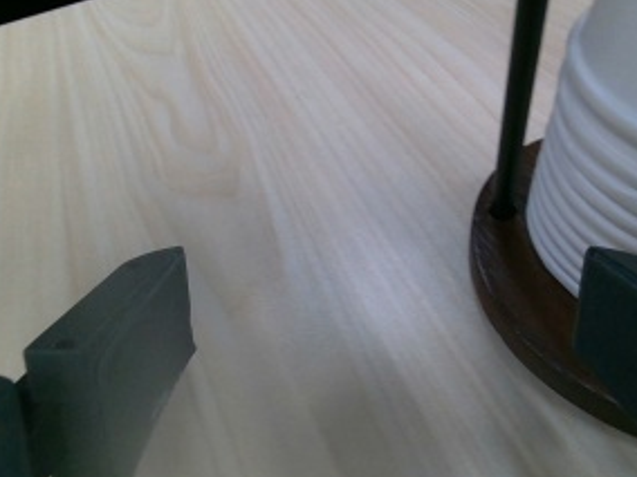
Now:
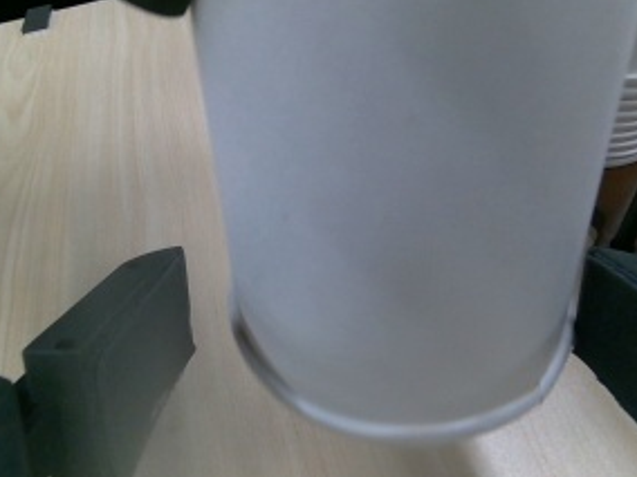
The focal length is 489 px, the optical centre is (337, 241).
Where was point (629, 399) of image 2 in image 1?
on the gripper
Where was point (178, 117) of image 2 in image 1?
[17, 242]
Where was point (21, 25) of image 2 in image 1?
out of view
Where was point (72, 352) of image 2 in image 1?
on the gripper
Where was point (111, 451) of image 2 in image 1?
on the gripper
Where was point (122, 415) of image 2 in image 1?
on the gripper
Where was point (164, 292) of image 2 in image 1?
on the gripper
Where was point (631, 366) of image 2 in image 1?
on the gripper
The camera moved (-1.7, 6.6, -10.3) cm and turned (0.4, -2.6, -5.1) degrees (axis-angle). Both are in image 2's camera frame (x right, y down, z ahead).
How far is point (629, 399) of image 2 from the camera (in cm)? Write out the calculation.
Match in image 1: it moves with the camera, so can't triangulate
Depth ≈ 7.7 cm
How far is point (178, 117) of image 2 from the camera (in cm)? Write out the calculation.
Match in image 1: (17, 242)
Lens distortion: small
Corrected for the turn = (17, 242) rotated by (-0.4, 2.6, 5.1) degrees = (49, 219)
Disparity in x = 49 - 178 = -129 px
Pixels from centre = 49 - 337 = -288 px
Depth = (focal length * move right - pixels from centre * move ahead) / disparity = (489 * (-1.7) - (-288) * (-10.3)) / (-129) = (-831.3 - 2966.4) / (-129) = -3797.7 / (-129) = 29.4 cm
